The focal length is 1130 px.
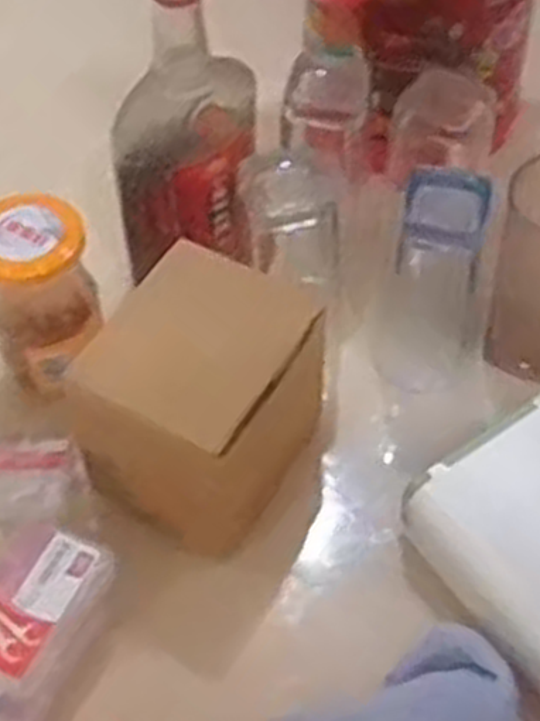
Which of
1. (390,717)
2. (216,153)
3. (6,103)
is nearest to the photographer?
(390,717)

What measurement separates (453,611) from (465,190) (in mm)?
232

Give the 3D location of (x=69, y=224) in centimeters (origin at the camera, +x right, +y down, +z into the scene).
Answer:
(-11.1, -7.6, 63.3)

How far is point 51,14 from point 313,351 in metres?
0.497

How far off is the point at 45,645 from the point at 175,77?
0.293m

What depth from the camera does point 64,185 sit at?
1.022 meters

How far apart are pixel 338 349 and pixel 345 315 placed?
0.022 metres

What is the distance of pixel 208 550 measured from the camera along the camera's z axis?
24.23 inches

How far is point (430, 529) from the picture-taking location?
23.58 inches

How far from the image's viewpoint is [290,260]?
2.212ft

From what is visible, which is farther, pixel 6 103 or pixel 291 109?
pixel 6 103

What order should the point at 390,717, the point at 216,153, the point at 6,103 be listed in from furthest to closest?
the point at 6,103
the point at 216,153
the point at 390,717

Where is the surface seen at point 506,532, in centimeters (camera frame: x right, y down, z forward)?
(12.2, 8.8, 58.4)

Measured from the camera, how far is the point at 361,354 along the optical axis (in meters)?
0.693

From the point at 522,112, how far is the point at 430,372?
261 millimetres

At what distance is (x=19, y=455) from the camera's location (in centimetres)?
60.0

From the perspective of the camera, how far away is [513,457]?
0.597 metres

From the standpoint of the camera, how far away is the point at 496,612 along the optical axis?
22.89 inches

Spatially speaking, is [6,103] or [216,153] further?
[6,103]

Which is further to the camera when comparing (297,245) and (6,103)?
(6,103)

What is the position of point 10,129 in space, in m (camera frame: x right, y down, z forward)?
(-0.227, -0.204, 0.999)

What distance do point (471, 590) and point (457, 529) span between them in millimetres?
32

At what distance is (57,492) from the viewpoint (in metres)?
0.594
